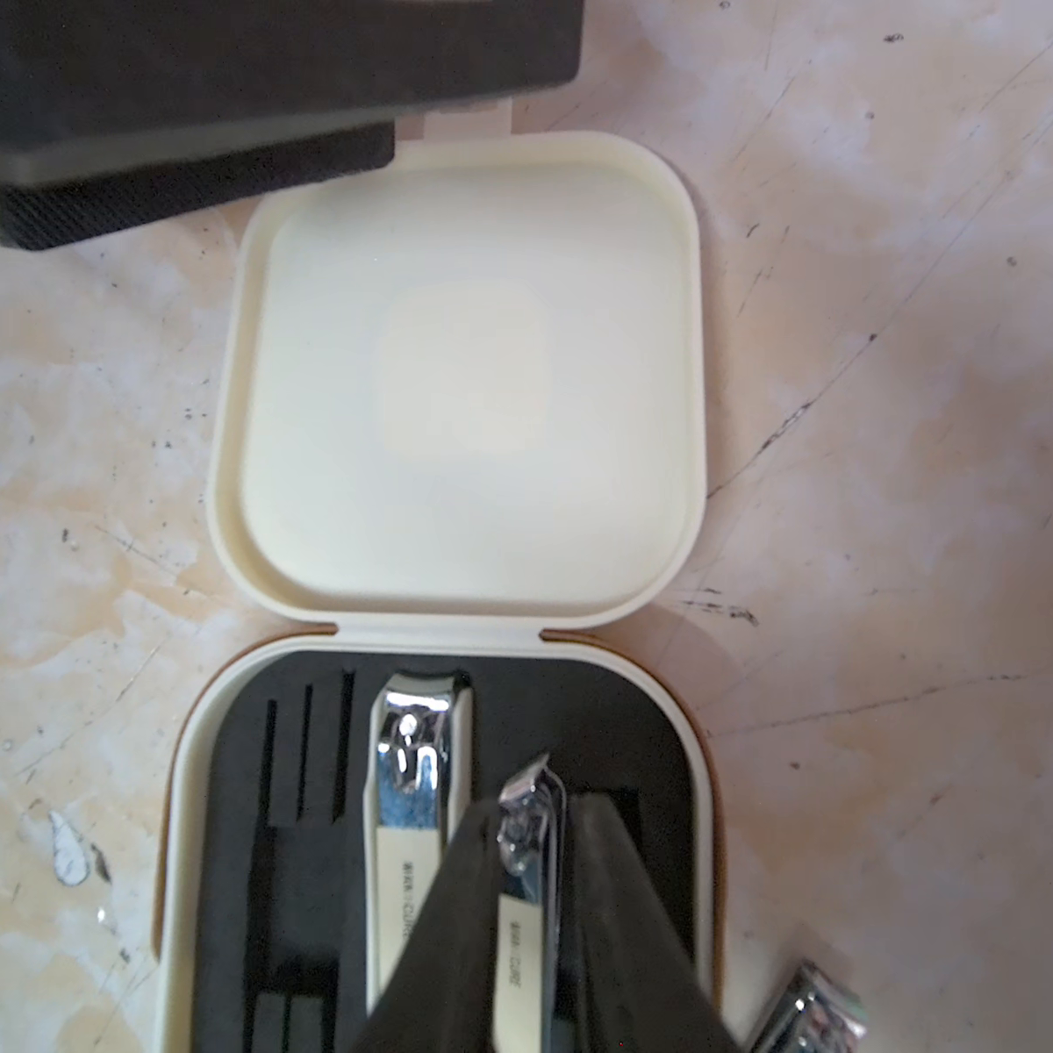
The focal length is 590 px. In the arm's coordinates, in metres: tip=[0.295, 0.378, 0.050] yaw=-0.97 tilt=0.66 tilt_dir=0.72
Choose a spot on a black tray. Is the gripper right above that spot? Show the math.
Black tray: at (596, 712)
Going straight down, the gripper lands at: (531, 848)
Gap right in the image: about 0.012 m
Gap up in the image: about 0.019 m
Image right, in the arm's axes = (cos(yaw), sin(yaw)) = (cos(-0.97), sin(-0.97)) = (0.565, -0.825)
Image up, in the arm's axes = (-sin(yaw), cos(yaw)) = (0.825, 0.565)
Move = gap right * image right + gap up * image up = 0.012 * (0.565, -0.825) + 0.019 * (0.825, 0.565) = (0.022, 0.001) m
Target = tip + move = (0.295, 0.378) + (0.022, 0.001) = (0.317, 0.379) m
Distance to move = sqrt(0.022^2 + 0.001^2) = 0.022 m
Lined up (within 0.02 m)? 0.022 >= 0.02, so no
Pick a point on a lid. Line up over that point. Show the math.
Lid: at (467, 383)
Going straight down, the gripper lands at: (531, 848)
Gap right in the image: about -0.017 m
Gap up in the image: about 0.087 m
Image right, in the arm's axes = (cos(yaw), sin(yaw)) = (cos(-0.97), sin(-0.97)) = (0.565, -0.825)
Image up, in the arm's axes = (-sin(yaw), cos(yaw)) = (0.825, 0.565)
Move = gap right * image right + gap up * image up = -0.017 * (0.565, -0.825) + 0.087 * (0.825, 0.565) = (0.062, 0.063) m
Target = tip + move = (0.295, 0.378) + (0.062, 0.063) = (0.357, 0.441) m
Distance to move = sqrt(0.062^2 + 0.063^2) = 0.088 m
Lined up to begin with (within 0.02 m)? 0.088 >= 0.02, so no
